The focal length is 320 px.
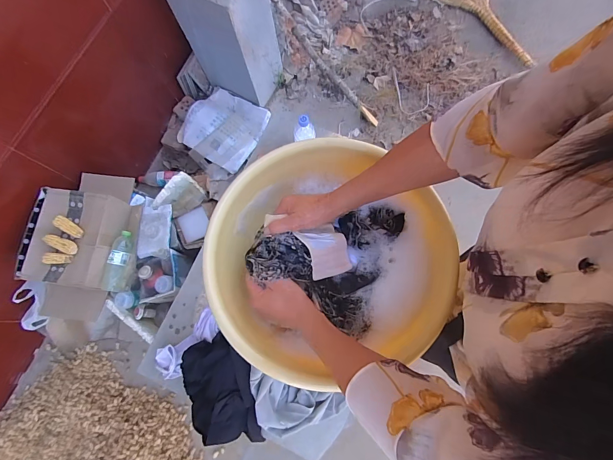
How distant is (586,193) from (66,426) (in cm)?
176.1

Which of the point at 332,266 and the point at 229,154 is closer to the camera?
the point at 332,266

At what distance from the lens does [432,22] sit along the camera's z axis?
1783mm

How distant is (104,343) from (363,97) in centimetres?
165.0

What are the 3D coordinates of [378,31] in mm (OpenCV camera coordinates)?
(392, -1090, 1750)

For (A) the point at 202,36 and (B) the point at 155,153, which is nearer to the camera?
(A) the point at 202,36

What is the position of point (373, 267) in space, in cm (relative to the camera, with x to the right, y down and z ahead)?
(10.8, 6.1, 51.9)

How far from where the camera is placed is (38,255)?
1045 millimetres

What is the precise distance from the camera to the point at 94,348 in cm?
137.3

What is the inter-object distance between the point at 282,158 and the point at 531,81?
1.118 ft

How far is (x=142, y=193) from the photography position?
125.9cm

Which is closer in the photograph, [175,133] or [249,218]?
[249,218]

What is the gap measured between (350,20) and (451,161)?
1762 millimetres

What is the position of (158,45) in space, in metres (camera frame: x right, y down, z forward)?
(-0.647, -0.810, 1.400)

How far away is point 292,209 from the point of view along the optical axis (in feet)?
1.661

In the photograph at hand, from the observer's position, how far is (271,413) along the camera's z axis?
842 mm

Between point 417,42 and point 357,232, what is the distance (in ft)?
5.419

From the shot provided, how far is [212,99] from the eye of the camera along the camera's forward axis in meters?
1.559

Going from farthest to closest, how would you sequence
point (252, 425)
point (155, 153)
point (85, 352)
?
point (155, 153) → point (85, 352) → point (252, 425)

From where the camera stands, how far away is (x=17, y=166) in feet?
3.857

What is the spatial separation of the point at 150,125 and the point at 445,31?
1637mm

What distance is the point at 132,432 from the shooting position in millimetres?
1212

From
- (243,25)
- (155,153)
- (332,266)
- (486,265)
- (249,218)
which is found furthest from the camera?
(155,153)
